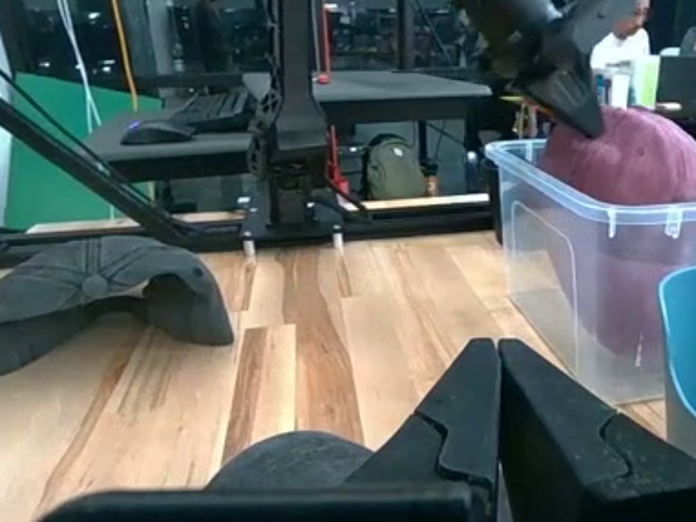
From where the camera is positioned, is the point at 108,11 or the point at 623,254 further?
the point at 108,11

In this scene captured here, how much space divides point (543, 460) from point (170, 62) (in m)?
4.059

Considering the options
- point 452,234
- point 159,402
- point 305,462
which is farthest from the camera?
point 452,234

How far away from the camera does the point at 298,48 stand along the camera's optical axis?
0.661 meters

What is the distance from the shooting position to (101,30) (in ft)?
12.122

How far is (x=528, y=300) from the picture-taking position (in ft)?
1.695

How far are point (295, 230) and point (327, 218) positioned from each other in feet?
0.153

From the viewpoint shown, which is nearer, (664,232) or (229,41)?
(664,232)

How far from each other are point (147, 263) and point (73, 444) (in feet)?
0.449

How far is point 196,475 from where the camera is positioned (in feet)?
1.213

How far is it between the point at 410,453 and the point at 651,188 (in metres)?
0.419

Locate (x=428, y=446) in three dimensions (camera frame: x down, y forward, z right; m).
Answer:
(0.020, 0.065, 0.009)

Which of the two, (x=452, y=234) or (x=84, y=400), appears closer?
(x=84, y=400)

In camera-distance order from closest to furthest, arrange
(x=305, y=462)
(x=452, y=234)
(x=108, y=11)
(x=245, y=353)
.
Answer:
1. (x=305, y=462)
2. (x=245, y=353)
3. (x=452, y=234)
4. (x=108, y=11)

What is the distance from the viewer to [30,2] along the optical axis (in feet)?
11.865

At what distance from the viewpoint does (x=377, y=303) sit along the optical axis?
0.577 metres

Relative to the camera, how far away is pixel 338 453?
1.019ft

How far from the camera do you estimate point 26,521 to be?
0.350m

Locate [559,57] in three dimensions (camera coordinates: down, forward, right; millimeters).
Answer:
(-145, 399, 150)

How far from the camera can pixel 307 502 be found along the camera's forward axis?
0.035 meters

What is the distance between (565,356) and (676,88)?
7.939 feet

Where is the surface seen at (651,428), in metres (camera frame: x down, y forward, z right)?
(0.111, 0.363, 0.200)

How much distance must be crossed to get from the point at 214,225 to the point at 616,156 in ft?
1.820
